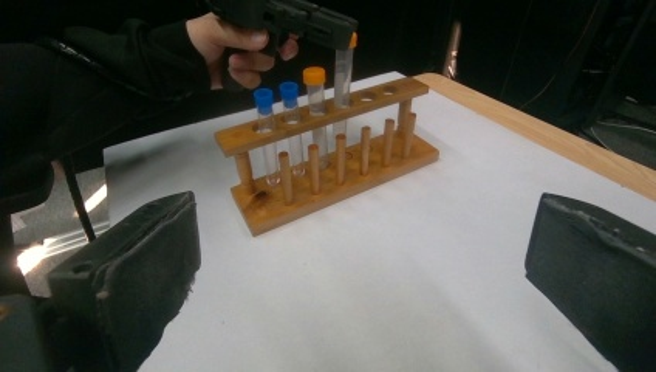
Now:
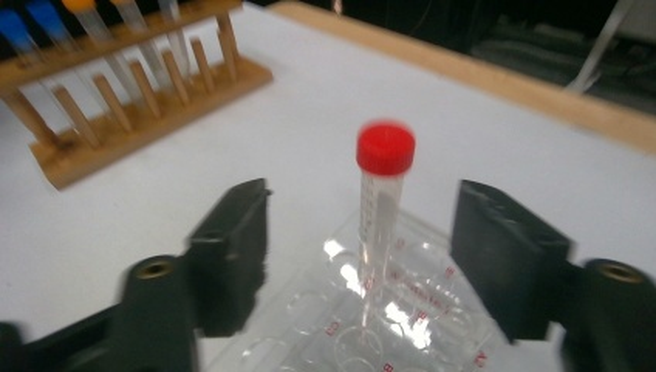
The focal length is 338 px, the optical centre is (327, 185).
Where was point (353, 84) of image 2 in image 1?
[522, 177]
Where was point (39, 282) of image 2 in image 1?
[248, 328]
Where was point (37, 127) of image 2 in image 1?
[246, 178]
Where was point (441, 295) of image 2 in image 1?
out of view
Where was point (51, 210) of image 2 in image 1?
[249, 254]
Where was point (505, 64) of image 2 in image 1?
[628, 150]
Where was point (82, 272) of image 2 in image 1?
[284, 327]
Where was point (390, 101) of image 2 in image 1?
hidden
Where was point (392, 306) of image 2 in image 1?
out of view
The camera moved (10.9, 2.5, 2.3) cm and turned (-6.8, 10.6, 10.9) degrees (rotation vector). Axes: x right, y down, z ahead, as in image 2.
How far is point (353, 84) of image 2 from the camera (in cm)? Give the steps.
Match in image 1: (522, 177)
Lens distortion: small
With the camera's turn undone = (522, 177) rotated by (6.8, -10.6, -10.9) degrees = (440, 110)
Parallax in x = 440 - 353 = 87 px
Pixels from centre = 440 - 327 = 113 px
Depth = (focal length × move right - pixels from centre × move ahead) / parallax = (338 × 10.9 - 113 × 2.3) / 87 = (3684.2 - 259.9) / 87 = 3424.3 / 87 = 39.4 cm
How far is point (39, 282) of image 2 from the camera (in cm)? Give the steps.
Match in image 1: (248, 328)
Lens distortion: small
With the camera's turn undone = (248, 328) rotated by (6.8, -10.6, -10.9) degrees = (210, 307)
Parallax in x = 210 - 39 = 171 px
Pixels from centre = 210 - 327 = -117 px
Depth = (focal length × move right - pixels from centre × move ahead) / parallax = (338 × 10.9 - (-117) × 2.3) / 171 = (3684.2 - (-269.1)) / 171 = 3953.3 / 171 = 23.1 cm
